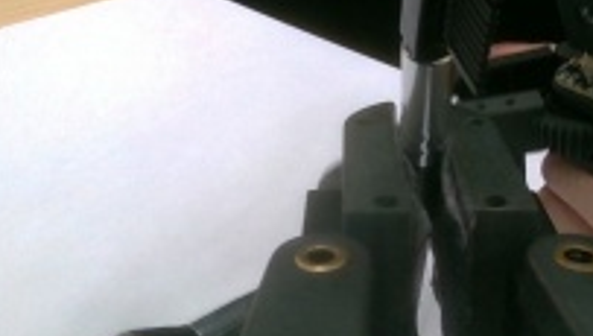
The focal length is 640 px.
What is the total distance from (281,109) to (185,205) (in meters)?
0.131

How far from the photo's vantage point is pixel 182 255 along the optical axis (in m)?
0.317

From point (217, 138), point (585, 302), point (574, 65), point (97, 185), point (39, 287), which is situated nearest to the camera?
point (585, 302)

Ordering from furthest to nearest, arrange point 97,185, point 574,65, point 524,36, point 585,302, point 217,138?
point 524,36 > point 217,138 > point 97,185 > point 574,65 > point 585,302

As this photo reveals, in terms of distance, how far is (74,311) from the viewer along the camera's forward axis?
0.279 m

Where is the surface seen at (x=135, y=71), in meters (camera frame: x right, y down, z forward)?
(-0.113, -0.069, 0.458)

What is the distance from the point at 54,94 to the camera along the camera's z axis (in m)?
0.413

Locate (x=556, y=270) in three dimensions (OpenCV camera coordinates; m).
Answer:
(0.028, 0.011, 0.068)

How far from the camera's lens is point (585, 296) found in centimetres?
6.3

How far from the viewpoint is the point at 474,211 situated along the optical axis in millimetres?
75

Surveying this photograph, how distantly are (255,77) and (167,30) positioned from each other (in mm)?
94

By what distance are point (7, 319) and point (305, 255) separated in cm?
23.4

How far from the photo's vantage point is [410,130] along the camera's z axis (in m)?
0.091

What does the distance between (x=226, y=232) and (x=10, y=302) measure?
103mm

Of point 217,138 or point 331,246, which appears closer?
point 331,246

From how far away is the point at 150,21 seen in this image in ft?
1.739

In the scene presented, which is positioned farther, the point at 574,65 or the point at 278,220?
the point at 278,220

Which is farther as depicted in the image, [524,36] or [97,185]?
[524,36]

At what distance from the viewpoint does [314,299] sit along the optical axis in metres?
0.066

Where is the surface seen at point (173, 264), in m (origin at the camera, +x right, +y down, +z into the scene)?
(-0.057, 0.045, 0.311)

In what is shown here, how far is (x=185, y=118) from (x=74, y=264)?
0.471 feet

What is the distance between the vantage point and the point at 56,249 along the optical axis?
0.306 meters
